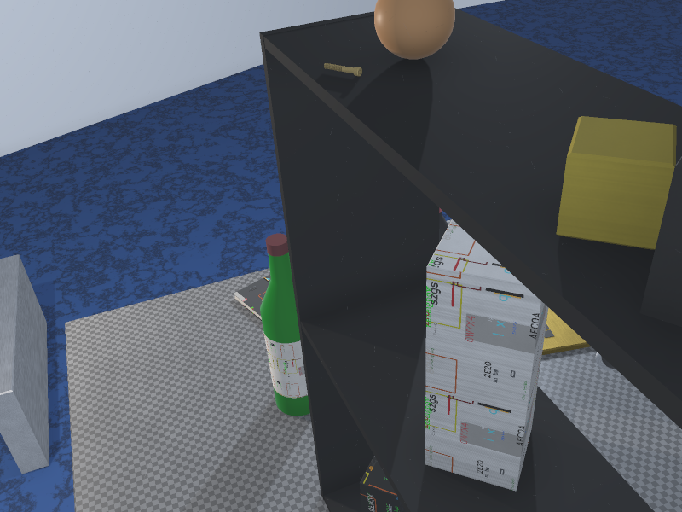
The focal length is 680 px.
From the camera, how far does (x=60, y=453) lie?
6.929 ft

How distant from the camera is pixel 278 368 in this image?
0.990 m

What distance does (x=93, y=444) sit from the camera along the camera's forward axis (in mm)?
1022

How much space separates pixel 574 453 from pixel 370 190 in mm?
307

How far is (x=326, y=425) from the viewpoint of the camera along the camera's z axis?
83.8 cm

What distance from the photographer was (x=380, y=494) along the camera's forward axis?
0.729 metres

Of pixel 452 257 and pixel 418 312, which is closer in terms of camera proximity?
pixel 452 257

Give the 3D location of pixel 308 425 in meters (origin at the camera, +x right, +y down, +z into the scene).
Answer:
(-0.050, 0.257, 1.024)

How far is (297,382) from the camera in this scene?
3.282 feet

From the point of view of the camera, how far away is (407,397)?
63.2cm

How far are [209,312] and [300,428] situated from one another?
13.52 inches

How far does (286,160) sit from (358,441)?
0.422 meters

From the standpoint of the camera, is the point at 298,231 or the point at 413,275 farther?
the point at 413,275

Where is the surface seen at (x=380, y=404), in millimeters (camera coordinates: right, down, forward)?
(37, 138, 627)

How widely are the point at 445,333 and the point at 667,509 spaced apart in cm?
58.9

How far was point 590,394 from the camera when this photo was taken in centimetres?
103.7

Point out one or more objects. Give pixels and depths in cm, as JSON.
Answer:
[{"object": "bottle", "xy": [283, 332], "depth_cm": 94.4}, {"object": "box", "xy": [479, 362], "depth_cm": 48.0}, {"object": "bolt", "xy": [345, 69], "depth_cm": 46.8}, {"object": "cube", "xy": [617, 181], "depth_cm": 26.6}]

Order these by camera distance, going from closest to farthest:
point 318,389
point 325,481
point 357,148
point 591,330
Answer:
point 591,330 → point 357,148 → point 318,389 → point 325,481
